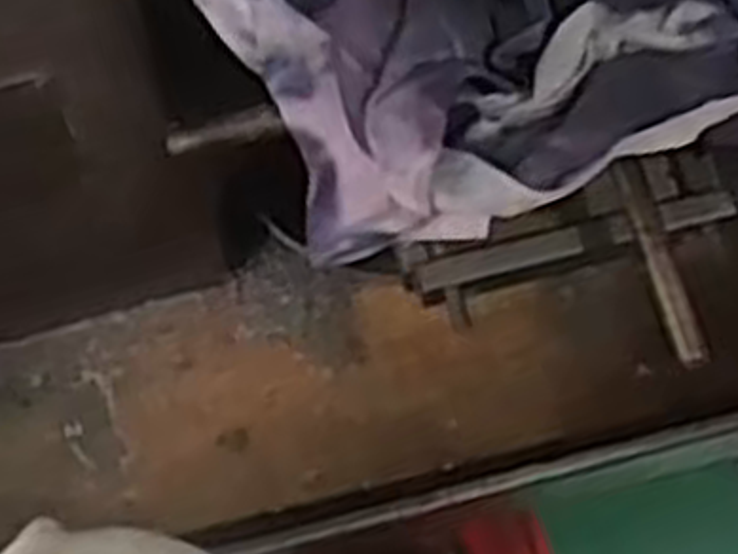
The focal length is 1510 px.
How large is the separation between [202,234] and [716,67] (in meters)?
0.251

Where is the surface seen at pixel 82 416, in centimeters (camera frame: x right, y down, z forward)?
(-10.6, 5.1, 56.7)

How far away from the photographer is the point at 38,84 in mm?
417

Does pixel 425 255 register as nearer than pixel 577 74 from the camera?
No

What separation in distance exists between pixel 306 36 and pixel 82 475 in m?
0.252

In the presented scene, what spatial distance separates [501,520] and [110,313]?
332 mm

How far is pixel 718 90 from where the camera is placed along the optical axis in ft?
1.121

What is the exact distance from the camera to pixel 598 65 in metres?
0.335

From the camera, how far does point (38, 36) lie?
40.0 centimetres

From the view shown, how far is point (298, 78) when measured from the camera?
364 millimetres

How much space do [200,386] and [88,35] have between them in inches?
7.64

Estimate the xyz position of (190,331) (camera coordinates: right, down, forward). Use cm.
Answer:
(-6.8, 2.0, 57.6)

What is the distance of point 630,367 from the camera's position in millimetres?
567

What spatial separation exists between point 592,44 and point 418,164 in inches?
1.93

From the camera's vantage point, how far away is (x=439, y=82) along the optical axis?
327 mm

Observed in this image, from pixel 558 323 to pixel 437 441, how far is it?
6.4 cm

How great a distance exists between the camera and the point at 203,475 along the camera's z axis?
55.8 cm

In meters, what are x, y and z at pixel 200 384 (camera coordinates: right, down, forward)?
(-0.063, 0.039, 0.568)

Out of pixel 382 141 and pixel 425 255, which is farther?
pixel 425 255

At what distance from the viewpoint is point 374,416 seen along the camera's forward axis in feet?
1.845
